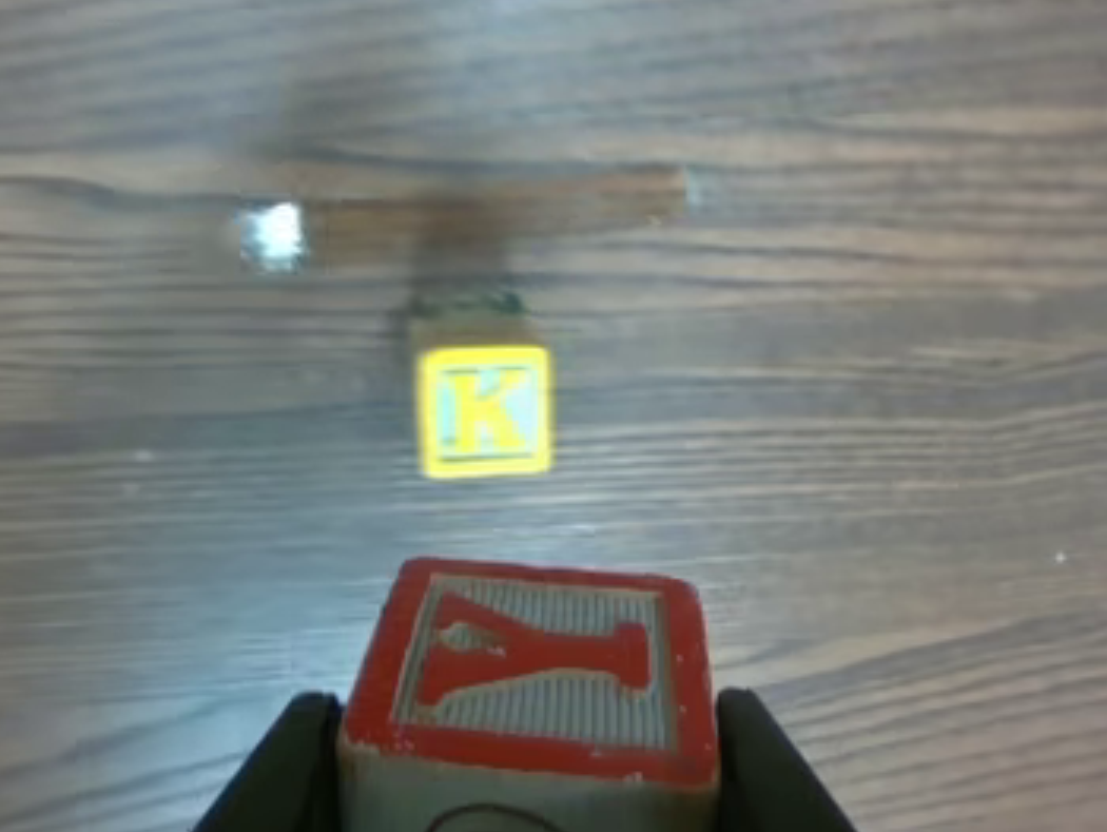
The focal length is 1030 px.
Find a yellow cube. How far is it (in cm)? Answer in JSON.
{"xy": [482, 384], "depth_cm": 23.0}
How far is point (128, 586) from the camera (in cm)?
30.3
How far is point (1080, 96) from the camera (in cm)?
29.0
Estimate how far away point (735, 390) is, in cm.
30.5
